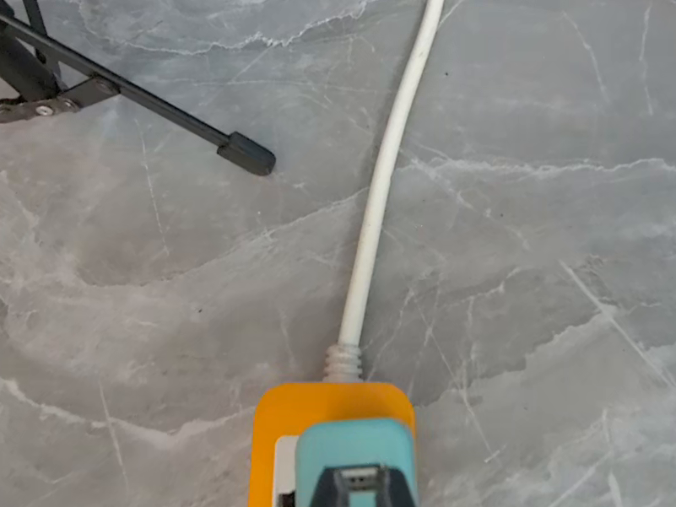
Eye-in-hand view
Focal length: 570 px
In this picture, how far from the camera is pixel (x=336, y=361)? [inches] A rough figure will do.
8 inches

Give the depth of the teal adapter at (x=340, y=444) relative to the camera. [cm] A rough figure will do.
13 centimeters

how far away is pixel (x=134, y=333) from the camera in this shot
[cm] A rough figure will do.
22 centimeters

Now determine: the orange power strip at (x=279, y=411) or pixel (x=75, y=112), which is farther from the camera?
pixel (x=75, y=112)

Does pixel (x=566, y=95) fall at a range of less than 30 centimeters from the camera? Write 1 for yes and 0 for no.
1

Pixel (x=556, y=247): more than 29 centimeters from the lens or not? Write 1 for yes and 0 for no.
0

